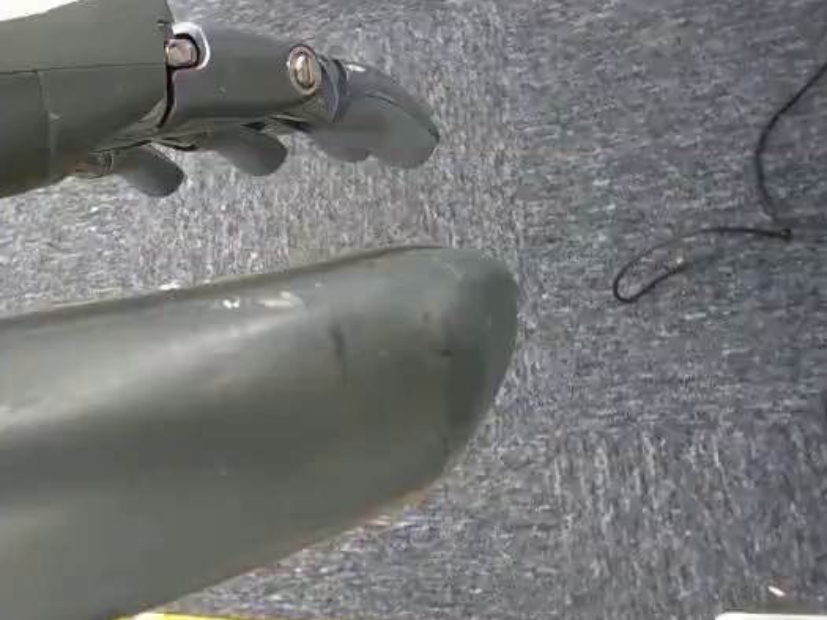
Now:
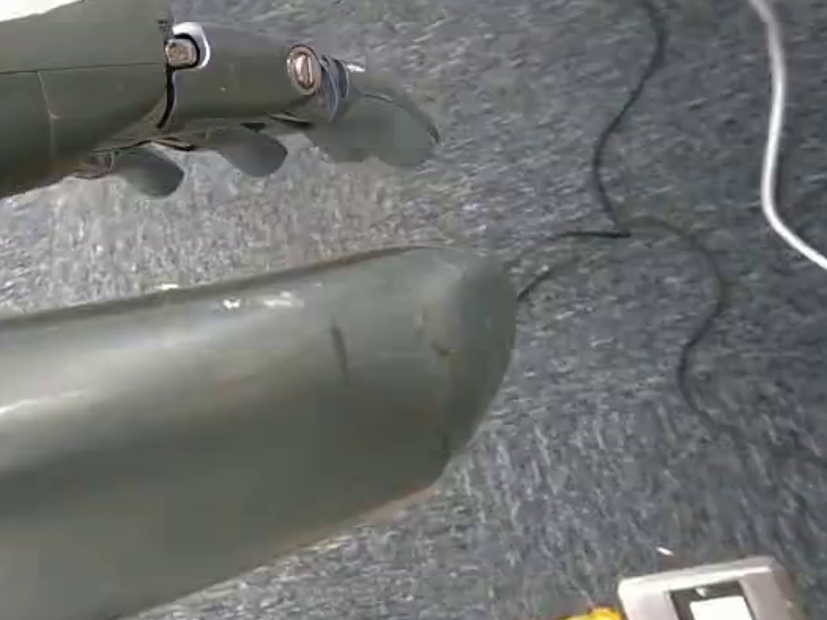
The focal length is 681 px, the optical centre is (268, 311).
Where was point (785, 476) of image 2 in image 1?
out of view
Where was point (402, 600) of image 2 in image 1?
[470, 591]
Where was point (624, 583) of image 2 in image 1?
[723, 616]
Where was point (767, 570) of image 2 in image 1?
out of view
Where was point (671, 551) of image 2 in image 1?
[784, 592]
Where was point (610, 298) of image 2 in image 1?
[754, 303]
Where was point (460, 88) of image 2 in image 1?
[607, 46]
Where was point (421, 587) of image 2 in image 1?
[491, 582]
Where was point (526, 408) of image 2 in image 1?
[635, 412]
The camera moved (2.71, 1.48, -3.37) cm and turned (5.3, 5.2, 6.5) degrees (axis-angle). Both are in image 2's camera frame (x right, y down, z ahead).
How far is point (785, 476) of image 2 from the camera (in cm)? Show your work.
Match in image 1: out of view, so can't triangulate
Estimated depth: about 47.9 cm
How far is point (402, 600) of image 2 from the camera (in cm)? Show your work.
Match in image 1: (470, 591)
Lens distortion: small
Without the rotation = (470, 591) rotated by (-5.3, -5.2, -6.5) degrees = (446, 637)
Parallax in x = 446 - 402 = 44 px
Pixels from centre = 446 - 268 = 178 px
Depth = (focal length * move right - pixels from centre * move ahead) / parallax = (681 * 2.71 - 178 * (-3.37)) / 44 = (1845.51 - (-599.86)) / 44 = 2445.37 / 44 = 55.6 cm
